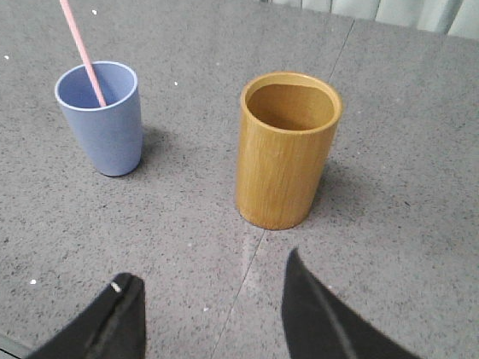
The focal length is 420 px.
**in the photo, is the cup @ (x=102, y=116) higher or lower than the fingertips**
The cup @ (x=102, y=116) is higher in the photo.

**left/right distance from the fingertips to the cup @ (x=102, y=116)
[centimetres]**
My estimate is 9.9 centimetres to the left.

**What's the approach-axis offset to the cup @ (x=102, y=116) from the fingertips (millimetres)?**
Something like 288 millimetres.

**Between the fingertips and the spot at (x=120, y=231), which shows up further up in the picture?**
In the picture, the spot at (x=120, y=231) appears further up.

